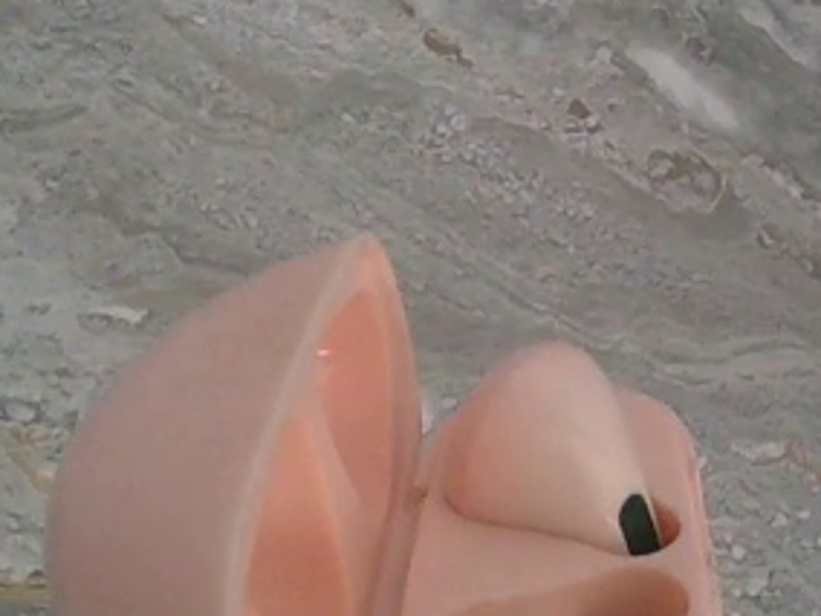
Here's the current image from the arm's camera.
Prompt: teleop here, will the earbud fit between the pads at 29 mm open? (yes/no)
Response: yes

Prompt: What's the z-distance of the lid from the camera?
Response: 56 mm

